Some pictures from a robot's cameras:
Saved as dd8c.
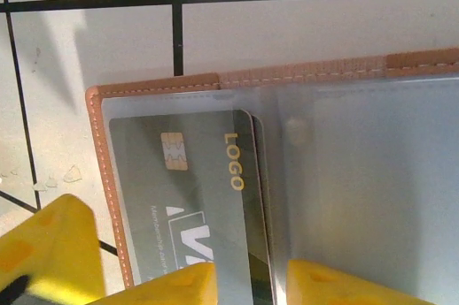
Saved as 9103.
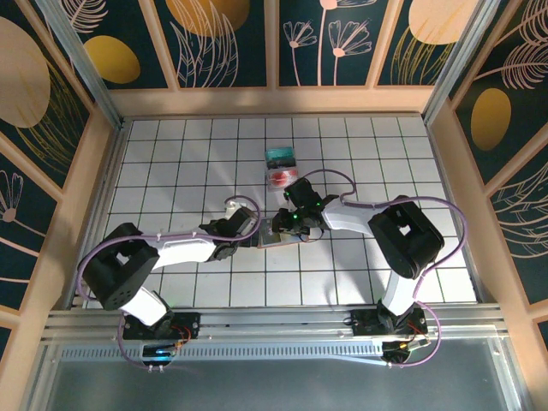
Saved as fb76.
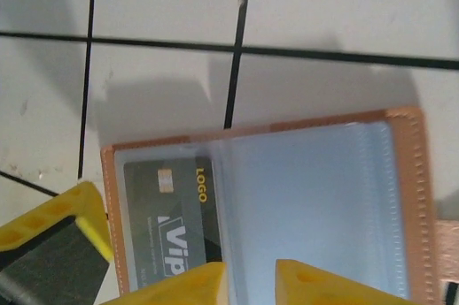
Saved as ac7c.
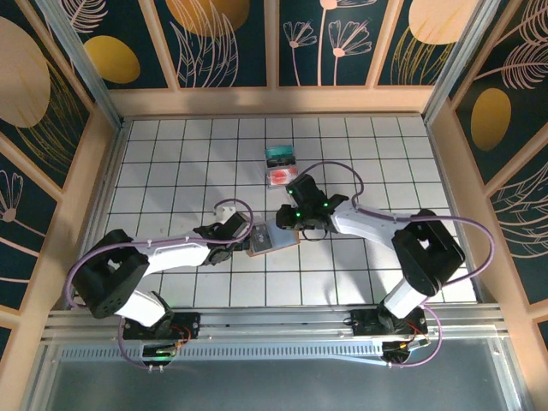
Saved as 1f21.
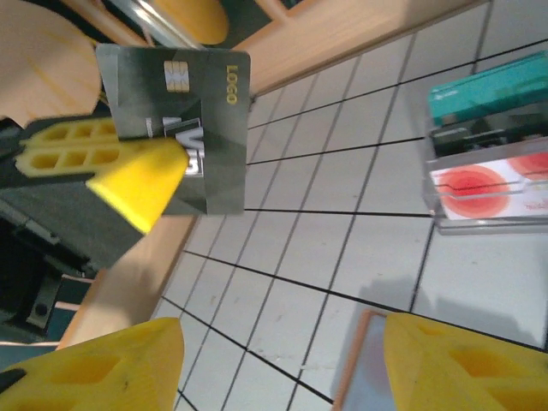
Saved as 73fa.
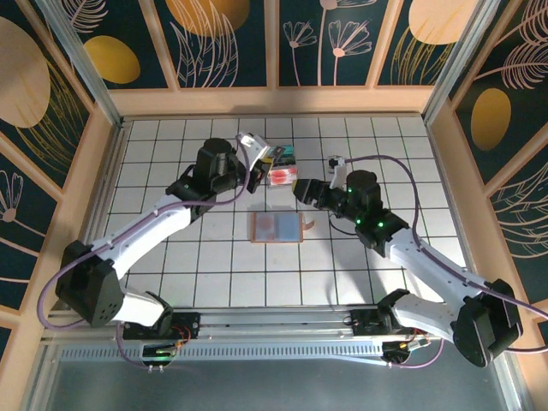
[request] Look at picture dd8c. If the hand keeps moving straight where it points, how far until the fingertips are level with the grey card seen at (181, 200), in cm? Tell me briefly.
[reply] Approximately 2.0 centimetres.
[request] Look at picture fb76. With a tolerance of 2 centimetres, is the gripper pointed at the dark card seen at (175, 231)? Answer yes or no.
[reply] No
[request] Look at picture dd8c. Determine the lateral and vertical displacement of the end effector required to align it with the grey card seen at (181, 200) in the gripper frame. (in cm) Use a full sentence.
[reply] The offset is 2.1 centimetres to the left and 1.1 centimetres up.
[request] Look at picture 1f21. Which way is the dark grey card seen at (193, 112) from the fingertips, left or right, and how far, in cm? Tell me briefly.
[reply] About 3.5 centimetres to the left.
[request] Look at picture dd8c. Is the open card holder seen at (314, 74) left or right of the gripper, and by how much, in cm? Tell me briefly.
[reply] Looks like 1.5 centimetres to the right.
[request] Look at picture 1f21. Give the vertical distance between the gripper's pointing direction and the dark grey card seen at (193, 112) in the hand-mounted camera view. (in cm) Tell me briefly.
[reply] That's 4.6 centimetres up, gripper frame.
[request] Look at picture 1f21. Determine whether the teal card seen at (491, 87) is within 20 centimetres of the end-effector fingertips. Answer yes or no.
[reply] No
